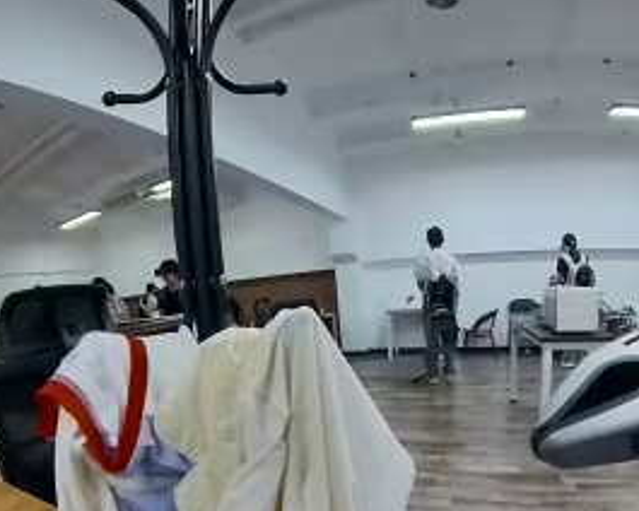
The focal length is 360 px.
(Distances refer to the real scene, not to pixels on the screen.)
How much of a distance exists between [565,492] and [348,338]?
4271mm

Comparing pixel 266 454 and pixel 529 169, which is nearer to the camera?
pixel 266 454

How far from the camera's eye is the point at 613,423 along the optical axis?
0.16 metres

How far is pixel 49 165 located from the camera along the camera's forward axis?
458.2cm

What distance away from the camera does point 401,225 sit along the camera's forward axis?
206.49 inches

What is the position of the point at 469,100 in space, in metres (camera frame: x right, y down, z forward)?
(1.734, -1.934, 4.251)

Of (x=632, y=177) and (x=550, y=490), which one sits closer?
(x=550, y=490)

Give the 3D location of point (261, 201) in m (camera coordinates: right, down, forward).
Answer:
(-0.933, -0.896, 6.066)

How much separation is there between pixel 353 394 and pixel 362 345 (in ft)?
17.25

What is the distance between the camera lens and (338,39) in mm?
3408

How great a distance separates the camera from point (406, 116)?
15.181 ft

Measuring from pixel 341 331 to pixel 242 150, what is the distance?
3.35m

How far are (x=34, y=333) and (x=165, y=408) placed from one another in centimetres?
74.8

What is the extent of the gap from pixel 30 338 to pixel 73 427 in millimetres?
733

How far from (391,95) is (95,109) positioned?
11.007ft

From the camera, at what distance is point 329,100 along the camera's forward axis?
4.45m

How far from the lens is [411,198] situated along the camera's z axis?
204.75 inches

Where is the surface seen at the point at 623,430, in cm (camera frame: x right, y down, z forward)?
(17.9, 9.0, 15.5)

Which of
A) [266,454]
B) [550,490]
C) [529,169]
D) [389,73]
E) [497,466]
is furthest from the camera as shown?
[529,169]

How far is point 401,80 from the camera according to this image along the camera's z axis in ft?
13.50

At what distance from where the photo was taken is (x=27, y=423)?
689 millimetres

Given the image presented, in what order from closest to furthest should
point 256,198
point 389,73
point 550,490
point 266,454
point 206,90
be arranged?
point 266,454
point 206,90
point 550,490
point 389,73
point 256,198

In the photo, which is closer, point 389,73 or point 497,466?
point 497,466
